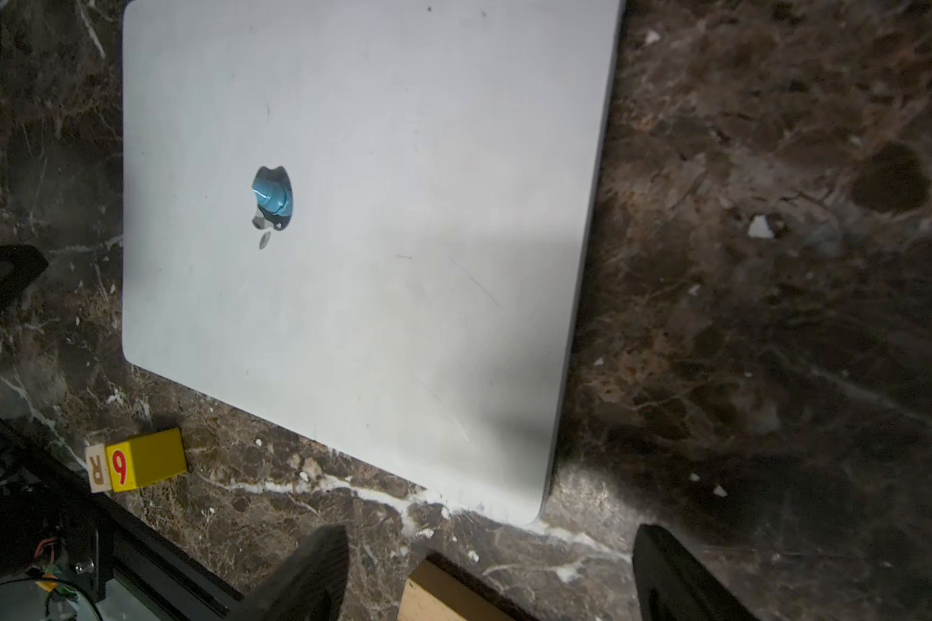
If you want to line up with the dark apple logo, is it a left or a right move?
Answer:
Left, that's it.
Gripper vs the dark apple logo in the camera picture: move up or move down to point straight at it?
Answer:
Needs to go up.
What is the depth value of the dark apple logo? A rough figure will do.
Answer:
Maybe 180 millimeters.
